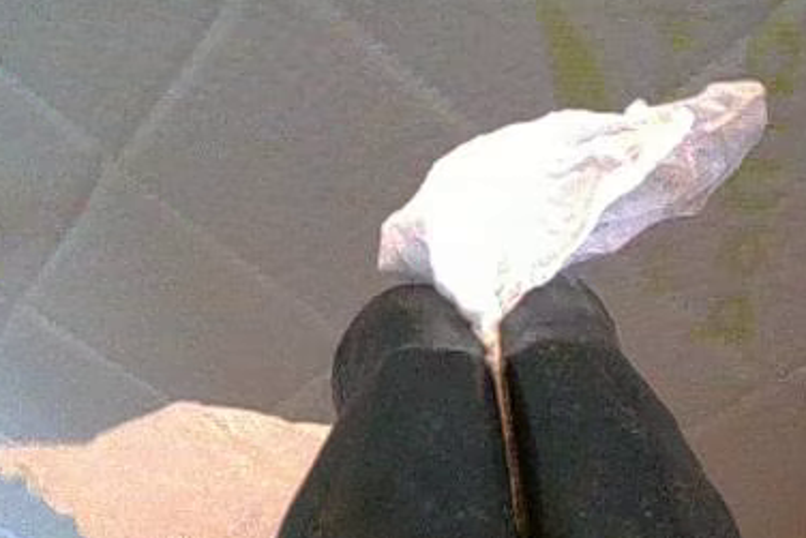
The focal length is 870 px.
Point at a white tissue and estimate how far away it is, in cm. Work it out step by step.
Position in the image: (549, 193)
Edges: (535, 121), (616, 250)
Size in the image = √((616 - 535)² + (250 - 121)²) = 152 px
True size ≈ 1.7 cm
Distance = focal length · true size / size in the image = 870 · 1.7 / 152 = 9.7 cm
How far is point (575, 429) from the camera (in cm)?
6.6
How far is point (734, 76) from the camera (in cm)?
20.3
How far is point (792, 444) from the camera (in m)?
0.28
